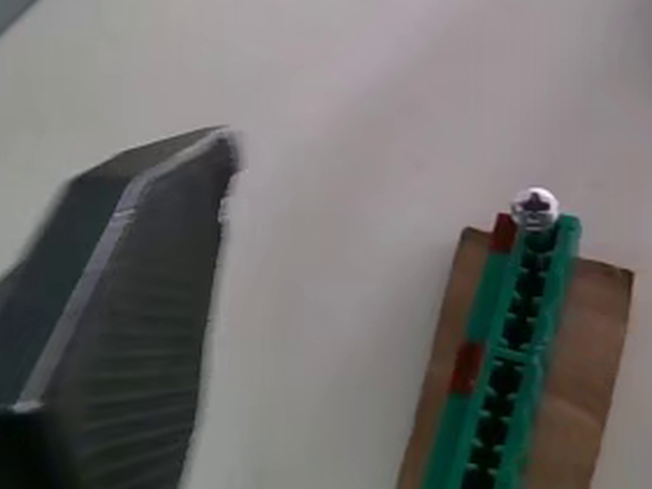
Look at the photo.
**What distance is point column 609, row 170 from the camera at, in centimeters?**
About 14.5 cm.

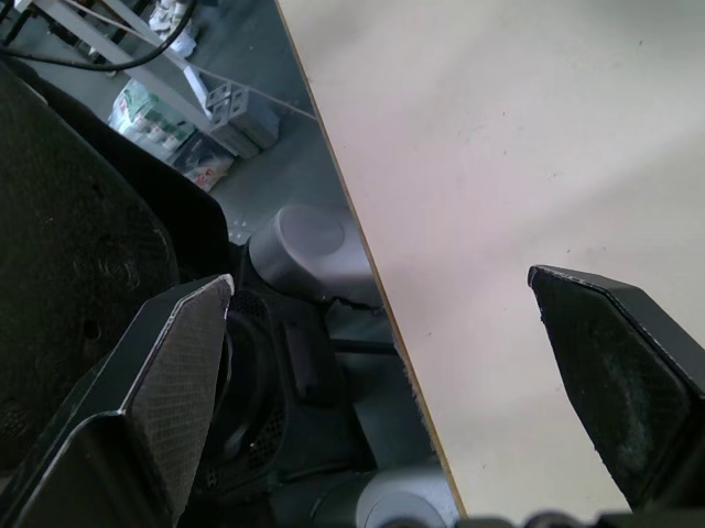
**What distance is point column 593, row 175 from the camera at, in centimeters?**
About 16.4 cm.

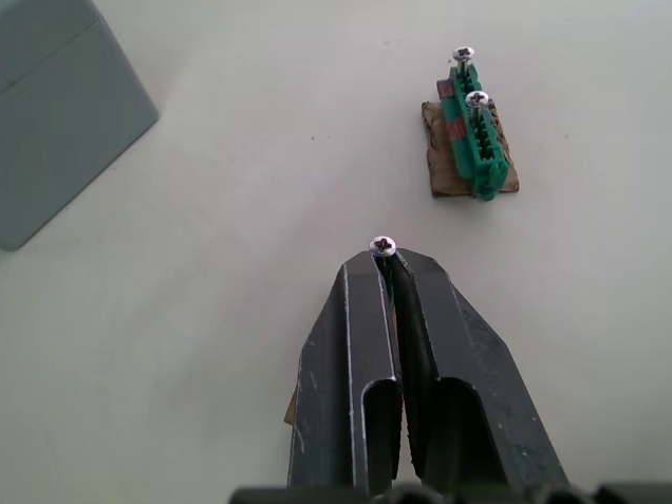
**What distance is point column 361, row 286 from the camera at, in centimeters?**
About 7.8 cm.

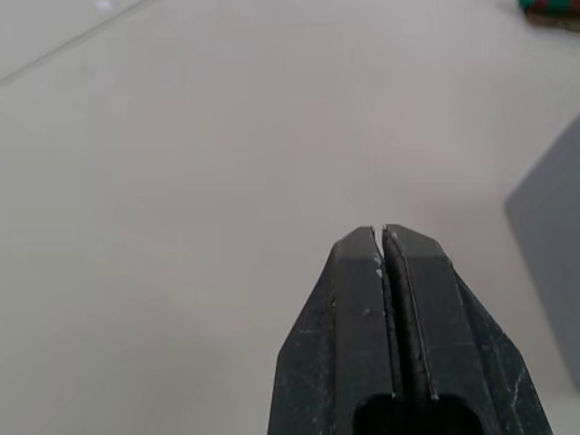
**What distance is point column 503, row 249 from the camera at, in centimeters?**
About 16.7 cm.

